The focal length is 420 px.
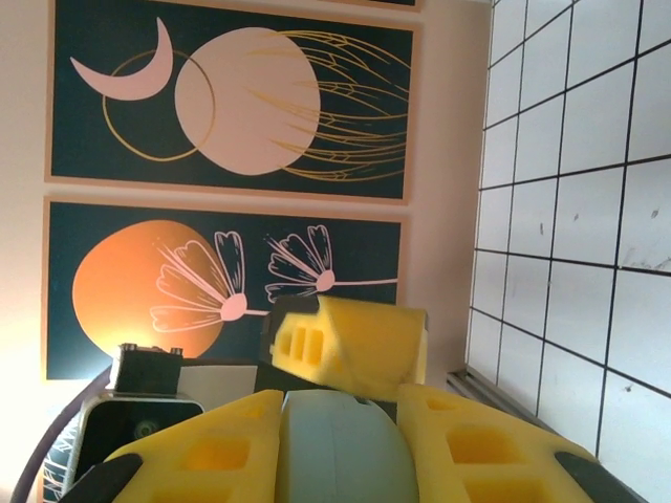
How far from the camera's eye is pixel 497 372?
2.019 ft

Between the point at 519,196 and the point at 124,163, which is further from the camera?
the point at 124,163

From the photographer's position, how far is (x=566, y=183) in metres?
0.480

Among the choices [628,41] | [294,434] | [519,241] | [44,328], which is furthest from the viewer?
[44,328]

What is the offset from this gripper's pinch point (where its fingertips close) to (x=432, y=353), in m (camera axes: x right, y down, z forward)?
(0.182, 0.151, 0.691)

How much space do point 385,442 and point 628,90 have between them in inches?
18.37

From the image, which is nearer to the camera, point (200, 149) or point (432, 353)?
point (200, 149)

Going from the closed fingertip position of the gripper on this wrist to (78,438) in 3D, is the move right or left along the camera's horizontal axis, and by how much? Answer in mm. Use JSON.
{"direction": "left", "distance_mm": 89}

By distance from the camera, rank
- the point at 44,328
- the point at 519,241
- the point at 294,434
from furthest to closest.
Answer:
the point at 44,328 → the point at 519,241 → the point at 294,434

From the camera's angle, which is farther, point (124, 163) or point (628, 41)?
point (124, 163)

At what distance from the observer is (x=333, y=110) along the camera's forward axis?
746mm

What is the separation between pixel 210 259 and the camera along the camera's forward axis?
73.6cm

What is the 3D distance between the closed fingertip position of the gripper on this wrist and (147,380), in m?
0.103

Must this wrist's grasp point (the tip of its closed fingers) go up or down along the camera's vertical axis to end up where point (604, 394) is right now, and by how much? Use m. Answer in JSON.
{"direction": "down", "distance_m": 0.104}

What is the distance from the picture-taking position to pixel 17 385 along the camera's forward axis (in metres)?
0.712

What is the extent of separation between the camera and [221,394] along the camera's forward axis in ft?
0.589

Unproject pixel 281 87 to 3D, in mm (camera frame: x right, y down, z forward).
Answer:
(-96, -300, 735)

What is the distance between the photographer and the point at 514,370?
22.47 inches

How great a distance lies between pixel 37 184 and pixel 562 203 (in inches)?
31.96

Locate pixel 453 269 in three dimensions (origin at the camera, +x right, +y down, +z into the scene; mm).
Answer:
(222, 26, 777)

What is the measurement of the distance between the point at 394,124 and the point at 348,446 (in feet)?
2.450

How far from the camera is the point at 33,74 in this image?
2.275 feet

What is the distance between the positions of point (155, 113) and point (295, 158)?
0.252 meters

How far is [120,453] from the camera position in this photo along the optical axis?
6.5 cm

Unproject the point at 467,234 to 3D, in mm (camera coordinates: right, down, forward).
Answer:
(235, -39, 738)

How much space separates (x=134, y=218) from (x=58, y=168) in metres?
0.152

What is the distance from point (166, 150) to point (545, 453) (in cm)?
76.5
